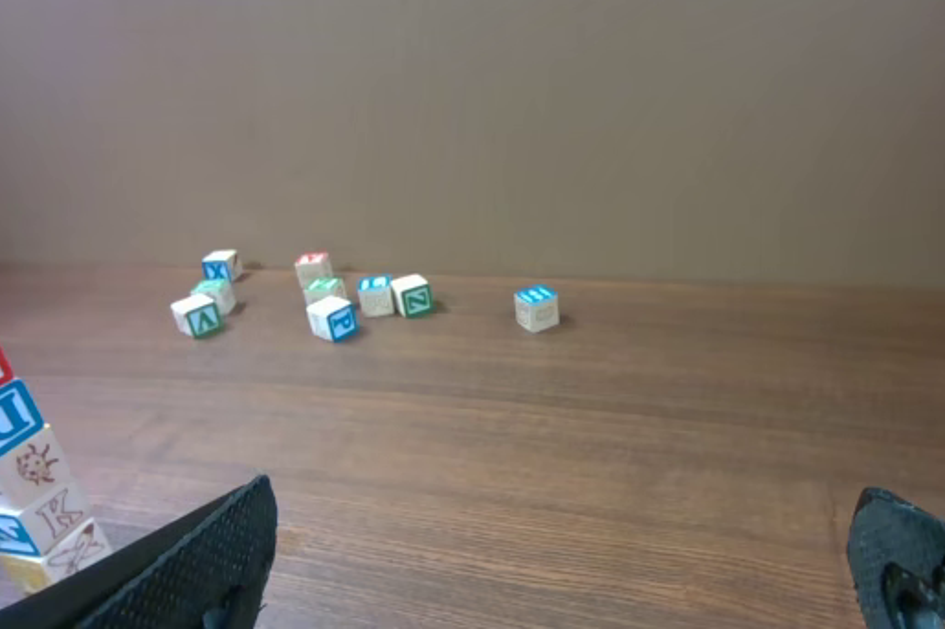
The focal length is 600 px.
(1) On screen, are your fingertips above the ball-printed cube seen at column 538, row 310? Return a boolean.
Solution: False
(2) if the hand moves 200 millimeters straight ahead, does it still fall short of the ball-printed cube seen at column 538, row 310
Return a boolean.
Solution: True
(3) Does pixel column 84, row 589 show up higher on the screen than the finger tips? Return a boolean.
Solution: False
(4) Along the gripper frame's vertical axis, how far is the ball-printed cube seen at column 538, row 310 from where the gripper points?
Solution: Down: 161 millimeters
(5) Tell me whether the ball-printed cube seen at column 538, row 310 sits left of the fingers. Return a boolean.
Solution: True
